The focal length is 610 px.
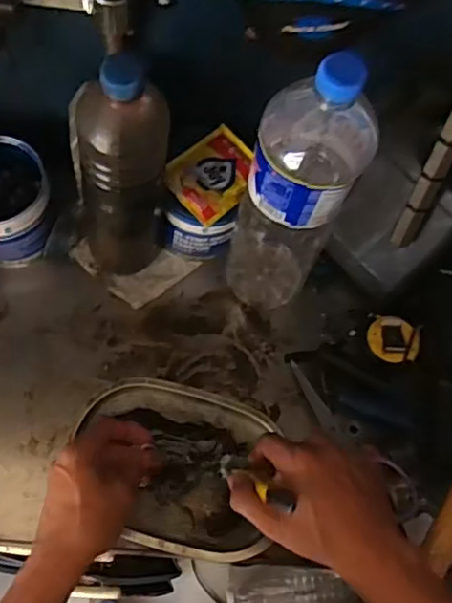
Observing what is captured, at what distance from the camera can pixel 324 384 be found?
63.3 cm

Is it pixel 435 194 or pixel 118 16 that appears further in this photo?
pixel 435 194

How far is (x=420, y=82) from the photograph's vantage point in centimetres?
58.5

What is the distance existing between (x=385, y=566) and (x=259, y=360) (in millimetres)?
268

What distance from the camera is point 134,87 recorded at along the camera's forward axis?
0.451 meters

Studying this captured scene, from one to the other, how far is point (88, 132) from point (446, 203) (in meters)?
0.330

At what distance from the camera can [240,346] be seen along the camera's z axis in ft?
2.164

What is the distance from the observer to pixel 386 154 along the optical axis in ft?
2.057

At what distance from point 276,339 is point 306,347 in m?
0.033

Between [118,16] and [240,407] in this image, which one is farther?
[240,407]

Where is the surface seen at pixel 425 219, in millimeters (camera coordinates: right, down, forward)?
(186, -75, 597)

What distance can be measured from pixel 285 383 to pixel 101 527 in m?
0.265

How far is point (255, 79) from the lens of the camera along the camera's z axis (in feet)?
2.000

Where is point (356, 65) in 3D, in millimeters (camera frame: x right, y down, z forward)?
(84, -151, 420)

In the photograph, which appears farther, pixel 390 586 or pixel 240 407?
pixel 240 407

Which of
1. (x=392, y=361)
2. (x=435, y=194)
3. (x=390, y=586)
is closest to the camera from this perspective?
(x=390, y=586)

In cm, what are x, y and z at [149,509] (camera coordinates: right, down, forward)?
(-7.3, 19.9, 55.9)

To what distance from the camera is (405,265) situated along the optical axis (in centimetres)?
64.8

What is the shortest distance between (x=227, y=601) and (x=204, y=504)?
0.826 meters

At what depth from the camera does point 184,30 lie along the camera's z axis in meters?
0.557

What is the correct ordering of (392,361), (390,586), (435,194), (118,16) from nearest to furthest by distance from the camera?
(390,586)
(118,16)
(435,194)
(392,361)

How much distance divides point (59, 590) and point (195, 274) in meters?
0.377

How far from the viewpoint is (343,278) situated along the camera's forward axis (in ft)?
2.281
